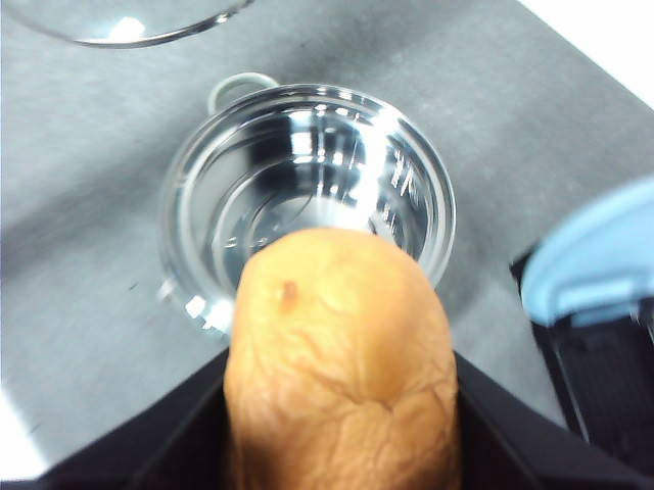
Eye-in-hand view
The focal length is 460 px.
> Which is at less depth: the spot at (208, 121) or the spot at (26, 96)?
The spot at (208, 121).
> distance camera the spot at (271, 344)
0.084 meters.
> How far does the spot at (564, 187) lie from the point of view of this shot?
0.541 meters.
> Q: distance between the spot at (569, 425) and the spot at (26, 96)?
0.707 meters.
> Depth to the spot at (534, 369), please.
0.469 meters.
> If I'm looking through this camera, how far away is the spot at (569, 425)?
0.448 meters.
